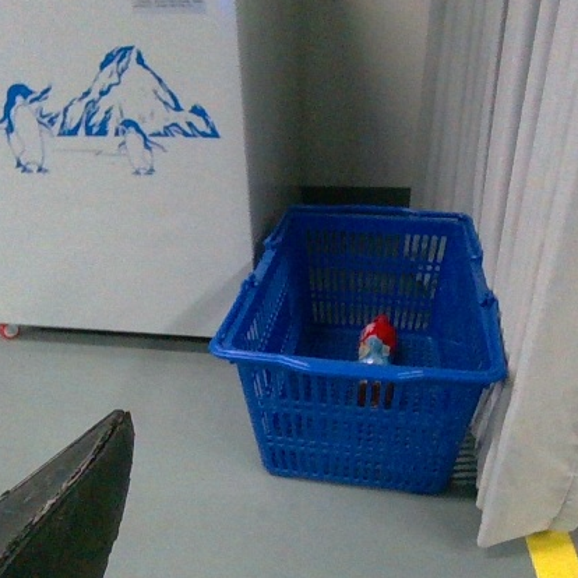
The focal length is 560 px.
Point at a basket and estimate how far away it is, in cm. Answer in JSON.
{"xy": [338, 413], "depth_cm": 66.0}
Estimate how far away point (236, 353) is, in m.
0.61
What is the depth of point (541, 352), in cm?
49.3
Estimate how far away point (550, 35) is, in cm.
48.3
